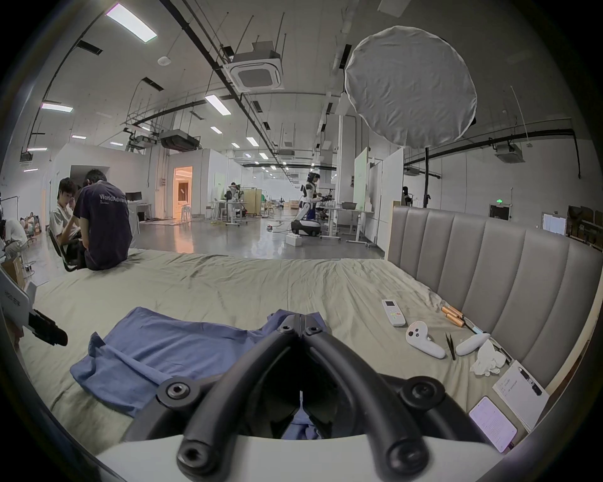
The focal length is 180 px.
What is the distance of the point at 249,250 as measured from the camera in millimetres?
2993

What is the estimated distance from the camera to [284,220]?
20.639ft

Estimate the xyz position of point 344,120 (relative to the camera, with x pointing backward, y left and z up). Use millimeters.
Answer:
(-5228, -1512, 4268)

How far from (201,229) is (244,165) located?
3777mm

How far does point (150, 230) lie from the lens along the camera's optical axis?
4.24m

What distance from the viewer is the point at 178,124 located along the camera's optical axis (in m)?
4.93

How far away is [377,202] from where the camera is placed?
3.39 meters

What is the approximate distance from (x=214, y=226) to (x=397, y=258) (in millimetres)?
5414

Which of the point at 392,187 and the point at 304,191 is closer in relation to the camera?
the point at 392,187

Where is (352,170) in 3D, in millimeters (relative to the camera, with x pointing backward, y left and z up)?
(-5533, -1704, 2361)

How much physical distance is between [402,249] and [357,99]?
1.00m

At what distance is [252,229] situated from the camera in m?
4.82

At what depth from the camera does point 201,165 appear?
5.99 m

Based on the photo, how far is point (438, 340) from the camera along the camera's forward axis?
1.137 feet

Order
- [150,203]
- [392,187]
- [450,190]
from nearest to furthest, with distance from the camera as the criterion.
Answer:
[392,187] → [150,203] → [450,190]

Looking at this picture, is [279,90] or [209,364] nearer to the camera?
[209,364]

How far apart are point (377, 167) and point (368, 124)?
2740mm

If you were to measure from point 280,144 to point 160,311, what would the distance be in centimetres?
842.9

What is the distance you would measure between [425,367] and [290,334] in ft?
1.38

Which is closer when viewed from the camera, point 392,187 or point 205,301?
point 205,301

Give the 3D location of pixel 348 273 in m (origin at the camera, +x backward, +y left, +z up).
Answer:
(-0.836, -0.226, -0.158)

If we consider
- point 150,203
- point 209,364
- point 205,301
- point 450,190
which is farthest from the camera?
point 450,190

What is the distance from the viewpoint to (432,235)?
0.63 metres
